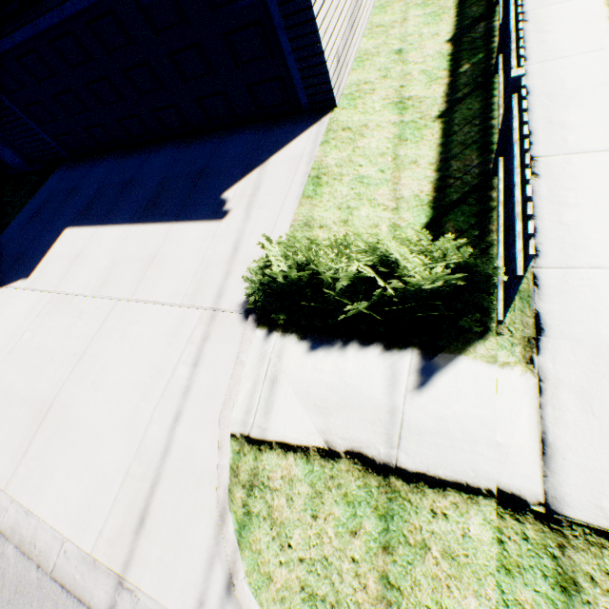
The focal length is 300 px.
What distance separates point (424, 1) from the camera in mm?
7465

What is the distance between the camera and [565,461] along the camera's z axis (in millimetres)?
2531

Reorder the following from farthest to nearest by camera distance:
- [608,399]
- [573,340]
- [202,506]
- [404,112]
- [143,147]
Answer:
[143,147] > [404,112] > [202,506] > [573,340] > [608,399]

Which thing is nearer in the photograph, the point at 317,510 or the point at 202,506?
the point at 317,510

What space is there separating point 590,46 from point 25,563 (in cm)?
1076

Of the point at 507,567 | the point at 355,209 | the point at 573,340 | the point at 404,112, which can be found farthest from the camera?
the point at 404,112

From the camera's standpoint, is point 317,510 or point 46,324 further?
point 46,324

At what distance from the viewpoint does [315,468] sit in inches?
124

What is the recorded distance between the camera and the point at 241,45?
5938 mm

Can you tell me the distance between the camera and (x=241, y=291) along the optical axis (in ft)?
15.8

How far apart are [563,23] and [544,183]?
3.80 m

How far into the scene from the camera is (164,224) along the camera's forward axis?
6535 mm

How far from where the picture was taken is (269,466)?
3.30 meters

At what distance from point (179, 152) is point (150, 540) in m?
8.17

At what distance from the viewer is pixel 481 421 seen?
286cm

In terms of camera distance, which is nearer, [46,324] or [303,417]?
[303,417]

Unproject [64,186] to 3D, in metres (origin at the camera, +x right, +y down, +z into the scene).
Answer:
(-7.50, -3.67, 9.50)

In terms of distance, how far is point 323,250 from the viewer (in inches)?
156

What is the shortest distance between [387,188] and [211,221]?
3366mm

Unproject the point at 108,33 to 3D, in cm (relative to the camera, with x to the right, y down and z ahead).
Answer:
(-414, -570, 641)

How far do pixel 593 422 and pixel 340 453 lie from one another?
2.22 m

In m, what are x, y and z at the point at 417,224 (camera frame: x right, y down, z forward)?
(1.60, -1.14, 4.32)

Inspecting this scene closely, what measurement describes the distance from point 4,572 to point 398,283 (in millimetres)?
6012
